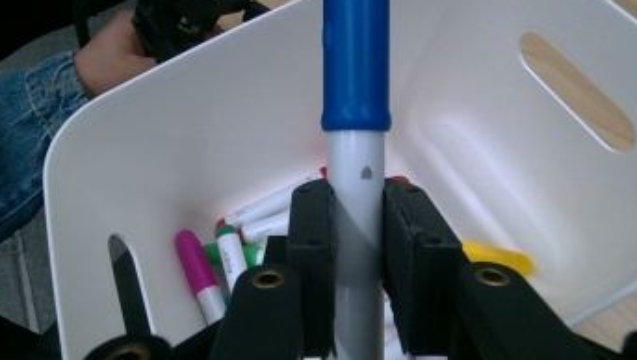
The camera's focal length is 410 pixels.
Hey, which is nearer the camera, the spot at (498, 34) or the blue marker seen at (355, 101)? the blue marker seen at (355, 101)
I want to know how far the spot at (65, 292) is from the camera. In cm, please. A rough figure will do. 16 centimeters
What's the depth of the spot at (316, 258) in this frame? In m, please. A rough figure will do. 0.07 meters
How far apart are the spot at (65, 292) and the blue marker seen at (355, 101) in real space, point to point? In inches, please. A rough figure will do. 6 inches
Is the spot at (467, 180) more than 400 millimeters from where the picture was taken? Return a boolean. false
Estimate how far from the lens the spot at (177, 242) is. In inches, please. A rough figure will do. 11 inches
